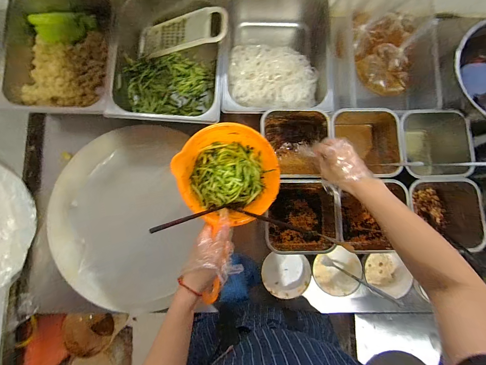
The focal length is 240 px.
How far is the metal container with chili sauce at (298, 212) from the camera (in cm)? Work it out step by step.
Opposite edges: (300, 182), (300, 253)
True span: about 16.7 cm
Span in the image = 253 - 182 = 71 px
Distance = focal length * true span / span in the image = 240 * 16.7 / 71 = 56.5 cm
